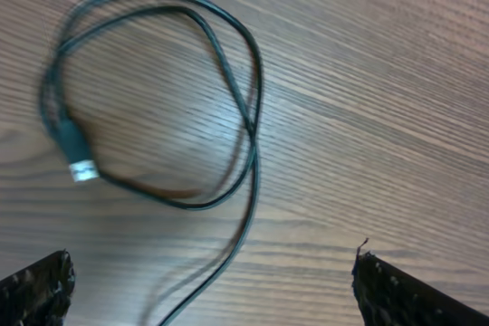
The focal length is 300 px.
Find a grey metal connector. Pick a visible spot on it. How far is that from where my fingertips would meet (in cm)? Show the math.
Where the fingertips would meet: at (213, 267), depth ≈ 9.5 cm
Grey metal connector: at (83, 168), depth ≈ 20.1 cm
Ahead = object depth − fingertip depth = 20.1 − 9.5 = 10.6 cm
Right of the fingertips ≈ -9.0 cm
Down from the fingertips ≈ -3.0 cm
Distance = √(ahead² + right² + down²) = √(10.6² + (-9.0)² + (-3.0)²) = 14.2 cm
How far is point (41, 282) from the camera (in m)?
0.078
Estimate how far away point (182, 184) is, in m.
0.216
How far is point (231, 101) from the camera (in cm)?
21.4
